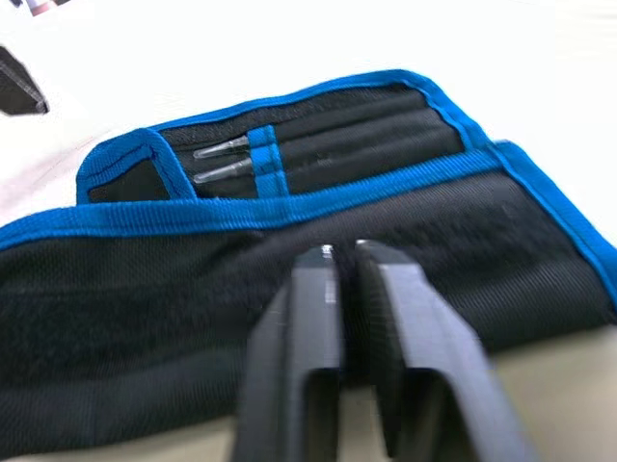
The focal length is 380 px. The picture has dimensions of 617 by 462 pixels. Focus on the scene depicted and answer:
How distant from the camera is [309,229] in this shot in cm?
10.9

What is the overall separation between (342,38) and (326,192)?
0.546 feet

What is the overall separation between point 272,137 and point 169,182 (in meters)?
0.04

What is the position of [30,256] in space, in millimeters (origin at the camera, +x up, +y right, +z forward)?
(-7, -72, 96)

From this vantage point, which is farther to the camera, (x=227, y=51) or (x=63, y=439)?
(x=227, y=51)

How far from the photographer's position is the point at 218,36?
30.6 cm

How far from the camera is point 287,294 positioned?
0.07 metres

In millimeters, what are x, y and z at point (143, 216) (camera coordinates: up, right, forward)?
(4, -48, 108)

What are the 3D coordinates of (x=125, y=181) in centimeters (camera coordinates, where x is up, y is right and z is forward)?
(1.7, -6.7, 13.6)

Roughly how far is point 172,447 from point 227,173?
0.09 meters

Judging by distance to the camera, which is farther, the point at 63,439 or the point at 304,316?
the point at 63,439

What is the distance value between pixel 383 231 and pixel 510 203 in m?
0.04

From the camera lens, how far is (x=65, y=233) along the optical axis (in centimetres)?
9.9

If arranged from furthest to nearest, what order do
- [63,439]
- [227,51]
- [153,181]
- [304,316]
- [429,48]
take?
[227,51]
[429,48]
[153,181]
[63,439]
[304,316]

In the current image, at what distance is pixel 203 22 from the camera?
1.112 ft

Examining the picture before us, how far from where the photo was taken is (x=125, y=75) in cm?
29.8

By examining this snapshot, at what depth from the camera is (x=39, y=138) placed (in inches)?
10.21

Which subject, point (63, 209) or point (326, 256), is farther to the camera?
point (63, 209)

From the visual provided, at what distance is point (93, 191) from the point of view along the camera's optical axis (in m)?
0.14

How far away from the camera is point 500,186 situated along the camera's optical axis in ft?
0.36

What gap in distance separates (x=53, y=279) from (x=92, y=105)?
0.742 feet

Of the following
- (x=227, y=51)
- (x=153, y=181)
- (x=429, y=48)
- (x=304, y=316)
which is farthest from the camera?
(x=227, y=51)

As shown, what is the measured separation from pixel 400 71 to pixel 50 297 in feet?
0.49
